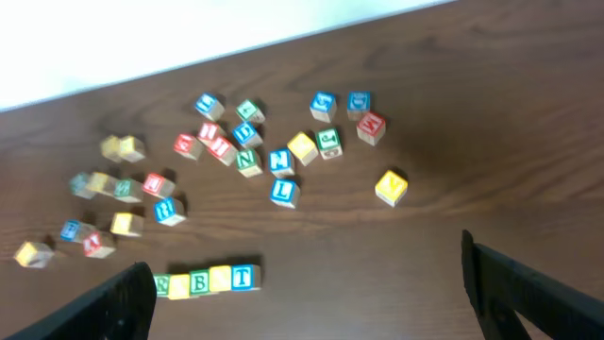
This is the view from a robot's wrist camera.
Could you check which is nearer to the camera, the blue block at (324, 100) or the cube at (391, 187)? The closer one is the cube.
